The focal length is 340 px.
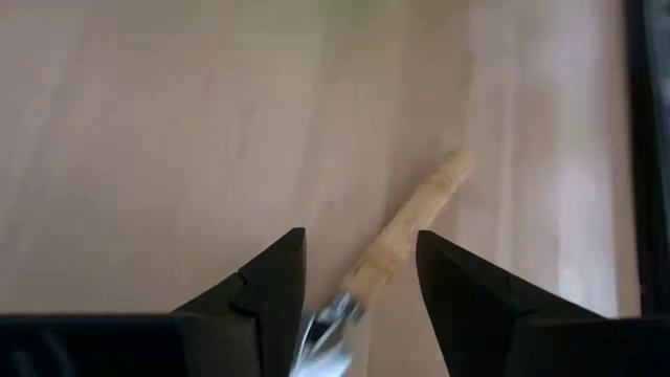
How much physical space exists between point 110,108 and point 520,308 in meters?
0.141

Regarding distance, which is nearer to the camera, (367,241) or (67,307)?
(67,307)

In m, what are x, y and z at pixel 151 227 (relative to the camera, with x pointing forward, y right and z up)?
(0.124, -0.067, -0.015)

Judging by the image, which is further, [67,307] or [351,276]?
[351,276]

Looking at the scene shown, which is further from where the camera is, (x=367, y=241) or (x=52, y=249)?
(x=367, y=241)

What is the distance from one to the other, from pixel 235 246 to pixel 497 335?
0.101 meters

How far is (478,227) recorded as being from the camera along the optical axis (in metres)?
0.197

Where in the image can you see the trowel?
(414, 225)

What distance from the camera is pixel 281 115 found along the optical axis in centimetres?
15.3

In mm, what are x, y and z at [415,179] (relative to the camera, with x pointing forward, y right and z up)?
(181, 44, 4)

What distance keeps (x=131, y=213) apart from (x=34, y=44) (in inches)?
2.61

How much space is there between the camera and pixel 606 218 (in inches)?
10.10

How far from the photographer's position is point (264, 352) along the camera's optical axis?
63 millimetres

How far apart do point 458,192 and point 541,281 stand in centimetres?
8.6

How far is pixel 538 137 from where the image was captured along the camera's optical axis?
0.768 feet

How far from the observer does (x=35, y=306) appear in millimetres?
107

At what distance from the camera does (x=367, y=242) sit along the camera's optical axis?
0.163 metres

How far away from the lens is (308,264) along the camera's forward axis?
0.488 feet
